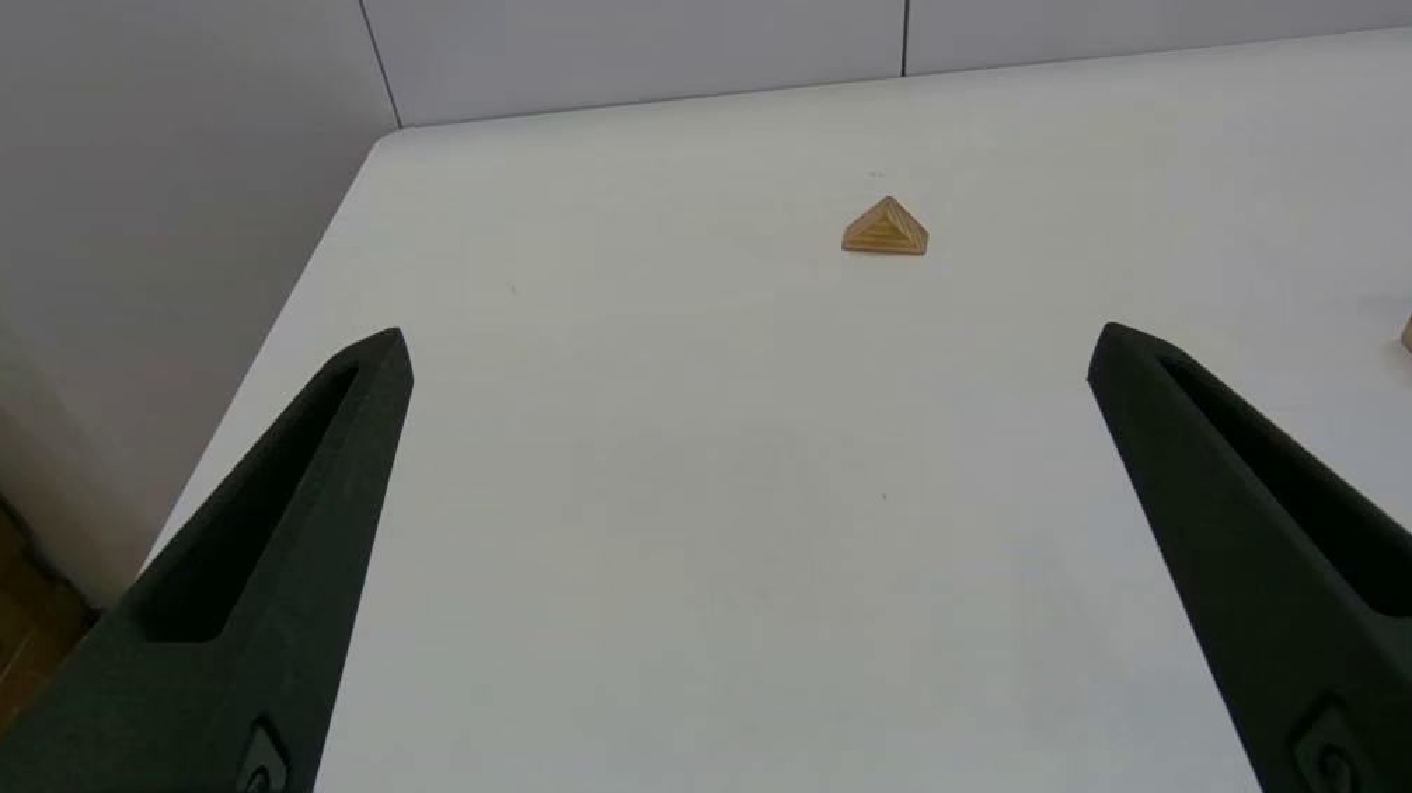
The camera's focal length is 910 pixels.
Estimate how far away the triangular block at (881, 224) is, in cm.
52.0
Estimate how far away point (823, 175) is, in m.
0.601
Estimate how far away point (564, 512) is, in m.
0.392
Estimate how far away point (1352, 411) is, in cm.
39.4
